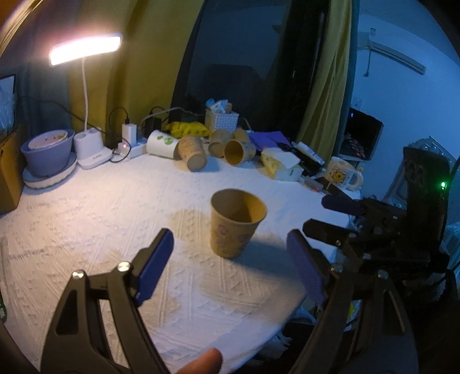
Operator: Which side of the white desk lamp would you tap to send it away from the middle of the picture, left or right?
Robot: right
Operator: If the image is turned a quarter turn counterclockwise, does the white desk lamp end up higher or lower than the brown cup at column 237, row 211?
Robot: lower
